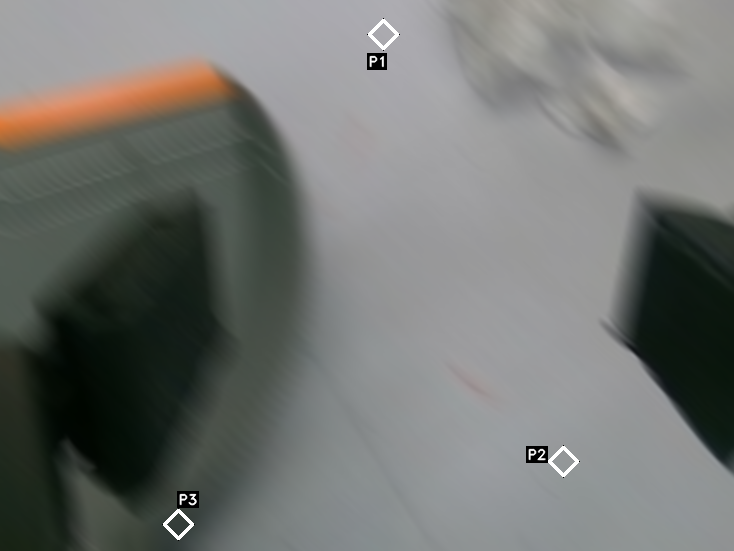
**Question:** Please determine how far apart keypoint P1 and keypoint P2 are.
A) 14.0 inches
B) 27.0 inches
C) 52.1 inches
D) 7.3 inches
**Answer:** D

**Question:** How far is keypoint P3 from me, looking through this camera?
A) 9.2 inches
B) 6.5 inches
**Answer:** B

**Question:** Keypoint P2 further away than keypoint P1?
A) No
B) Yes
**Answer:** A

